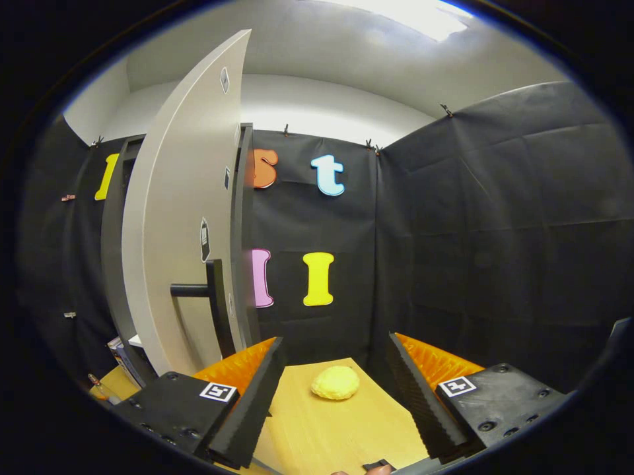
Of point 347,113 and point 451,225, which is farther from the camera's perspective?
point 347,113

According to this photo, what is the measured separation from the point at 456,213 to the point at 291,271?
30.75 inches

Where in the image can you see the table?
[331,435]

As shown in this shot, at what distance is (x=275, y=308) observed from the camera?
96.4 cm

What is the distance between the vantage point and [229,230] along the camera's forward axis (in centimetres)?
39.0

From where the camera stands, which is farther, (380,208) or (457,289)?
(380,208)

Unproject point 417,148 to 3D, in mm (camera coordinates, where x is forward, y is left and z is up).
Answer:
(849, -472, 492)

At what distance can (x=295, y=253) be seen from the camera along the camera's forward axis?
1.021 meters

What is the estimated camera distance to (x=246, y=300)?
1.366ft

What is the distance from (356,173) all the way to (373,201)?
21.4 centimetres

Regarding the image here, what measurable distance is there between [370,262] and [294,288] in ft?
1.443

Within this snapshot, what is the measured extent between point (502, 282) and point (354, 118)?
144.3 cm

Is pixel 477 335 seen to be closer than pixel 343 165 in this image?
Yes

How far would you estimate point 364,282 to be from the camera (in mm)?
1106

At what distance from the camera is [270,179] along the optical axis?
3.286ft

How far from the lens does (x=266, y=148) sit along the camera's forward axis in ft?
3.344

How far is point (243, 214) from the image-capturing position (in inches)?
17.35

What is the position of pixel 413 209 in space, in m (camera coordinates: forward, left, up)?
(0.887, -0.434, 0.148)
